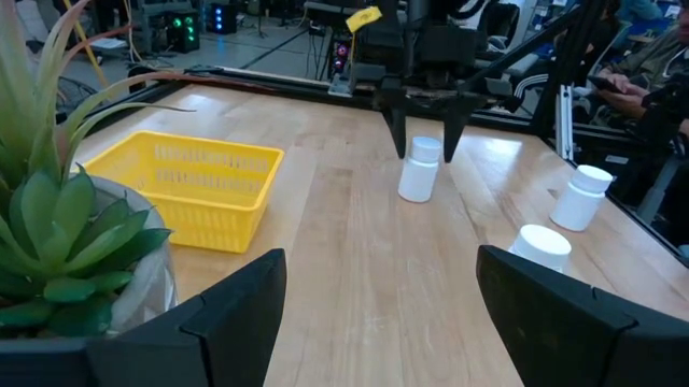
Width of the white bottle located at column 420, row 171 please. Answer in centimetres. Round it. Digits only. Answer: 4
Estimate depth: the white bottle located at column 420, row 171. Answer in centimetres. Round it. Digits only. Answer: 40
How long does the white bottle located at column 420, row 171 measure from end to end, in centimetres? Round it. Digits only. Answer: 8
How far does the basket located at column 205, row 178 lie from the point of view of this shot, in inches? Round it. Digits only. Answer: 14
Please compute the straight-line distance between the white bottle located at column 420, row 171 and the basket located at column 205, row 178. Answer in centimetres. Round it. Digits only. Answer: 23
